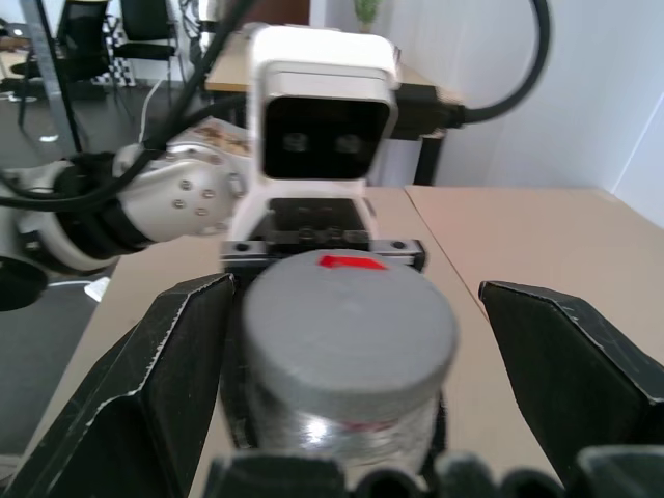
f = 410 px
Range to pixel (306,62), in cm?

Depth: 12.3 centimetres.

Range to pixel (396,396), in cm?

Depth: 7.8 centimetres.

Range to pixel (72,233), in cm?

Depth: 23.1 centimetres.

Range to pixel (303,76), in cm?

Depth: 12.1 centimetres.

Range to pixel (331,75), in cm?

Depth: 12.4 centimetres.

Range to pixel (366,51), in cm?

Depth: 12.9 centimetres.

